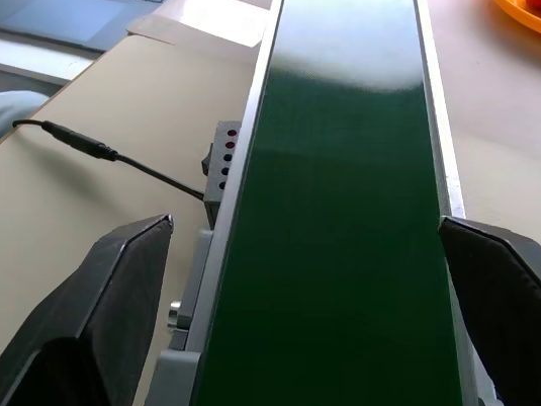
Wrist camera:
Operator: How far back from the lens is the spot at (333, 345), in inches? Leave out the unit.
Robot: 4.7
Operator: How far back from the lens is the spot at (261, 130), in inches? Leave out the unit.
Robot: 6.8
Operator: How far back from the lens is the spot at (280, 70), in inches? Leave out the unit.
Robot: 7.4
Operator: How far back from the lens is the spot at (231, 6), in inches? Leave out the unit.
Robot: 14.3
Operator: How far back from the lens is the spot at (518, 63), in inches? Leave out the unit.
Robot: 12.4
